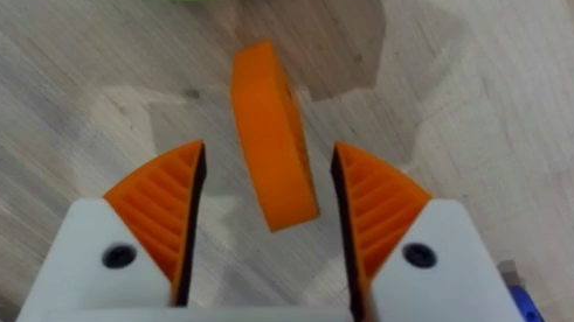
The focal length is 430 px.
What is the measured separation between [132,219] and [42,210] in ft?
0.458

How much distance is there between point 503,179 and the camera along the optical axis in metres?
0.270

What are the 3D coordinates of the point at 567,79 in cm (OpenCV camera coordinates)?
(14.7, -4.3, 23.3)

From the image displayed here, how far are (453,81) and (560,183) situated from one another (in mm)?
109

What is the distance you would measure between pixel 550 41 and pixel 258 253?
208 mm

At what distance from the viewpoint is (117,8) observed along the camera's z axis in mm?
193

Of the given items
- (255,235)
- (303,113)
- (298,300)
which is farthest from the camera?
(298,300)

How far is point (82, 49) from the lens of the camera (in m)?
0.203

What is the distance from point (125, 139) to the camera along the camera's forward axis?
23.4 cm

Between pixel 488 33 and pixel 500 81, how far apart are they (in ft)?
0.097

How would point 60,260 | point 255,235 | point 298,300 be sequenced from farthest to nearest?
point 298,300, point 255,235, point 60,260

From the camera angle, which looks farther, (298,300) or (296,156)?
(298,300)

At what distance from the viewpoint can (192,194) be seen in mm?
175

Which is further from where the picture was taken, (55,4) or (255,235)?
(255,235)

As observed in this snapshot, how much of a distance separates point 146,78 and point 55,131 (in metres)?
0.063

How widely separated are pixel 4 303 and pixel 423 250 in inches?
12.30

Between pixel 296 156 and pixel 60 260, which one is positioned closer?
pixel 60 260

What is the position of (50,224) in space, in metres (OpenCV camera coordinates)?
(-0.152, 0.041, 0.267)

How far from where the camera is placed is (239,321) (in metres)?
0.108

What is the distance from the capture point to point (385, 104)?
23.3cm

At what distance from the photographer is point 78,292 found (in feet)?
0.394

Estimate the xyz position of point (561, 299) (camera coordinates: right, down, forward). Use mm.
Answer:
(208, 105, 342)

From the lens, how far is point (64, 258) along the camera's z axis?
0.432 feet
